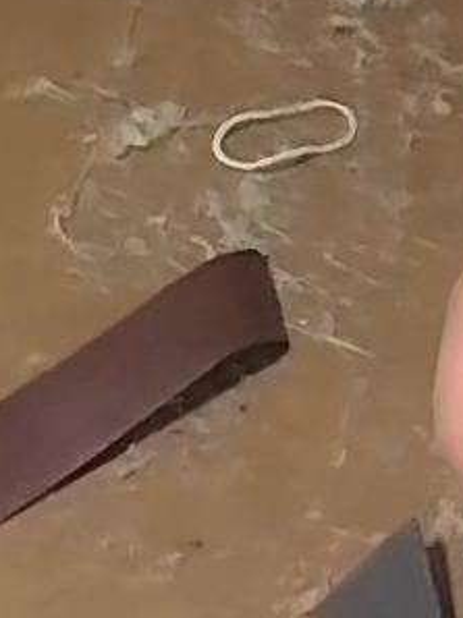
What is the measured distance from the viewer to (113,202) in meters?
0.37

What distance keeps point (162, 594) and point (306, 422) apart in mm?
64

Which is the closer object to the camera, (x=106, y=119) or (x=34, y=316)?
(x=34, y=316)

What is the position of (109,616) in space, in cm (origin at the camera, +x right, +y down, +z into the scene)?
(-3.0, 7.5, 29.4)

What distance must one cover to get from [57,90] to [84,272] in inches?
3.15

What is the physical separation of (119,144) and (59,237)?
1.75 inches

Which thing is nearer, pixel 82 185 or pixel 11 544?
pixel 11 544

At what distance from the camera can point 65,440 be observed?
32.1cm

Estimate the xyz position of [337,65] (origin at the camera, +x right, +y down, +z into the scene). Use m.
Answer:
(0.038, -0.088, 0.416)

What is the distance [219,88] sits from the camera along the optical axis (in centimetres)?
40.6

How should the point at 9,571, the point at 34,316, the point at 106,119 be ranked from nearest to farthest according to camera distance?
the point at 9,571 < the point at 34,316 < the point at 106,119

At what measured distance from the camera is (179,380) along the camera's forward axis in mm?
332

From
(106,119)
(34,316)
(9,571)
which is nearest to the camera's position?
(9,571)

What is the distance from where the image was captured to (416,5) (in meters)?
0.43

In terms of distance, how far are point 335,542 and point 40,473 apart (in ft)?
0.26

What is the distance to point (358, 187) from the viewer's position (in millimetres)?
382

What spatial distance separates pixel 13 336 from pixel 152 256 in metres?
0.05

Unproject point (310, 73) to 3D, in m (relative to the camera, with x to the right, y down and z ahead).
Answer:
(0.028, -0.084, 0.412)

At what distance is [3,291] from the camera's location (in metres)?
0.35

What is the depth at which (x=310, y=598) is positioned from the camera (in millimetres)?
298

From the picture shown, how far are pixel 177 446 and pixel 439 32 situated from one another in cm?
19.5

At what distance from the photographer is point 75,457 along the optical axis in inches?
12.59

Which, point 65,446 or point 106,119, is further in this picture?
point 106,119
